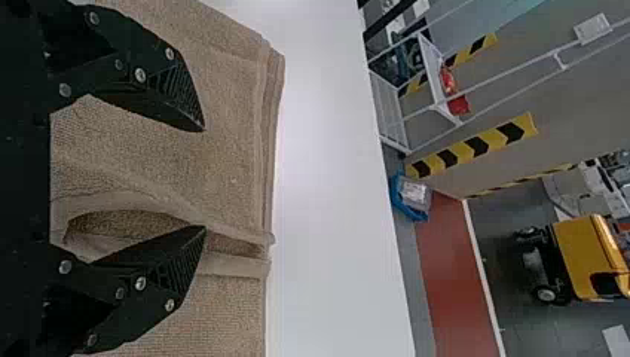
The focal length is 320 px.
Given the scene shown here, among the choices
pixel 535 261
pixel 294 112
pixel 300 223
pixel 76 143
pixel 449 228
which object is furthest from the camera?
pixel 535 261

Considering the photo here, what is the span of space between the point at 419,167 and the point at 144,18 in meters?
2.050

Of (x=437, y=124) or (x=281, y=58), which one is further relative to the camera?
(x=437, y=124)

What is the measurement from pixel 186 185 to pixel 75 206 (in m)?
0.075

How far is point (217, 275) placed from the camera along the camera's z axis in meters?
0.245

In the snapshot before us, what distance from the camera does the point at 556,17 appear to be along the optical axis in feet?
5.674

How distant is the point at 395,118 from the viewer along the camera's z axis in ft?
7.319

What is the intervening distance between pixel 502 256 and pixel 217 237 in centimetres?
341.7

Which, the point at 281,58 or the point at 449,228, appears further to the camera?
the point at 449,228

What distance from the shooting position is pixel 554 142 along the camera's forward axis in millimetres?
1853

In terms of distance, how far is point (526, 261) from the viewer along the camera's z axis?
348.7 cm

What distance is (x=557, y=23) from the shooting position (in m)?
1.718

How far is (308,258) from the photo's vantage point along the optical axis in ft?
1.063

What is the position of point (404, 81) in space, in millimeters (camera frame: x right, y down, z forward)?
(647, -731, 2451)

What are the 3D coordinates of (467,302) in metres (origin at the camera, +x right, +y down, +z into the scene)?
(1.041, 0.886, 2.264)

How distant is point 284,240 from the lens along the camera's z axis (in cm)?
31.3

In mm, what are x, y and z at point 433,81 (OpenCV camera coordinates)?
(634, -538, 1801)

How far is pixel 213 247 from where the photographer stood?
0.812ft

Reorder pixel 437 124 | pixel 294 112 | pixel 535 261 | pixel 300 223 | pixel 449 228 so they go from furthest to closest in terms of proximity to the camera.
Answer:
pixel 535 261
pixel 449 228
pixel 437 124
pixel 294 112
pixel 300 223

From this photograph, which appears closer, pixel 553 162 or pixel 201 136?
pixel 201 136

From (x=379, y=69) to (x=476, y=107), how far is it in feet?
2.713

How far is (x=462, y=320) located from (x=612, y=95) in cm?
154.1

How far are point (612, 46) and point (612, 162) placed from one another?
912.8 cm
